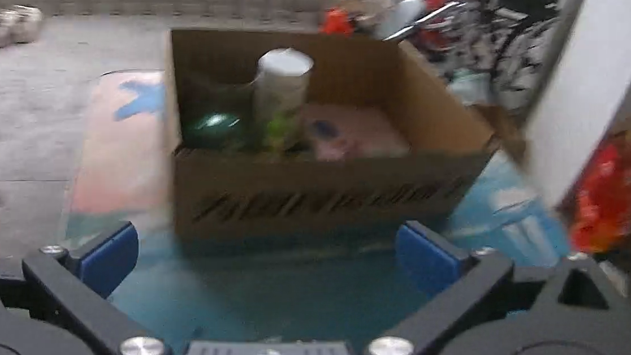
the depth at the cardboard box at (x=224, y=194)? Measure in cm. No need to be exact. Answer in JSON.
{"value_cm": 34}
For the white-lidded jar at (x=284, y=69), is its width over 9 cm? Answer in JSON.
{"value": false}
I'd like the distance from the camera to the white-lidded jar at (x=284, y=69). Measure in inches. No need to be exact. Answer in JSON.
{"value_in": 17}
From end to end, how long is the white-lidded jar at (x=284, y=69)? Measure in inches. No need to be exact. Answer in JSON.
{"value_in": 4}
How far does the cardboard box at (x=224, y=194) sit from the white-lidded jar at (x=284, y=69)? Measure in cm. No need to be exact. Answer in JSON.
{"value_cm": 16}
